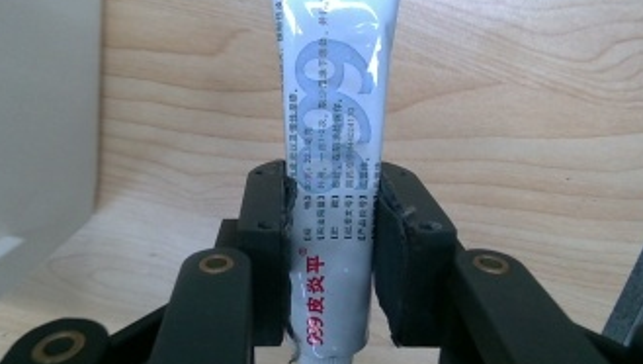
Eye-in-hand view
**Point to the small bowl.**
I can't see the small bowl here.

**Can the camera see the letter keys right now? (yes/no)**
No.

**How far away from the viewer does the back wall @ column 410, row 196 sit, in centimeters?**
I can't spot any back wall.

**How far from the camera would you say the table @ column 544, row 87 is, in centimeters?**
About 18.0 centimeters.

